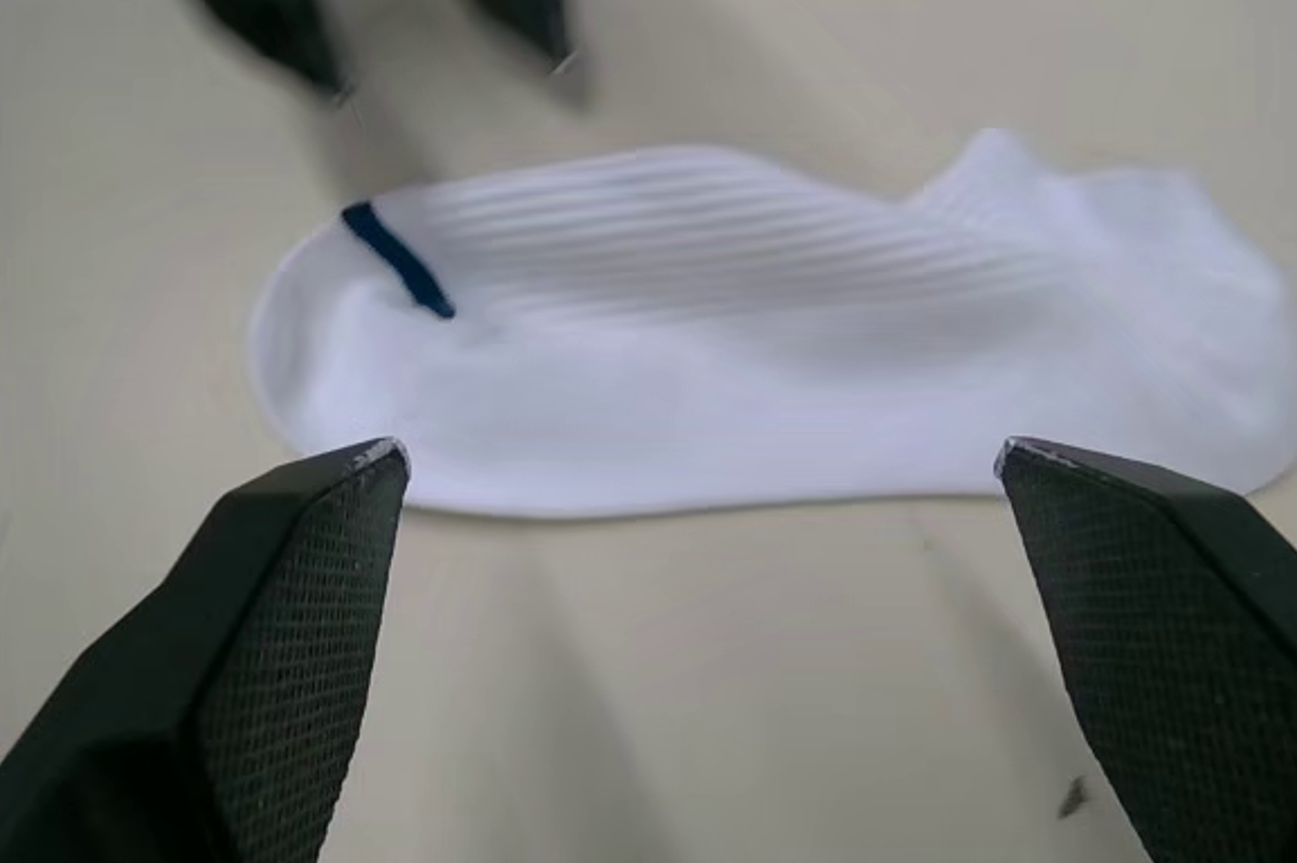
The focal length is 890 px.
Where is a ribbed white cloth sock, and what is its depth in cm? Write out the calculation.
Position in the image: (772, 322)
Opposite edges: (250, 347), (1288, 304)
Size in pixels = √((1288 - 250)² + (347 - 304)²) = 1039 px
Physical size ≈ 23.7 cm
Distance = focal length × physical size / size in pixels = 890 × 23.7 / 1039 = 20.3 cm
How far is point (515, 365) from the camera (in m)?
0.191
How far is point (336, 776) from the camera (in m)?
0.077
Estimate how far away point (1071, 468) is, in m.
0.087
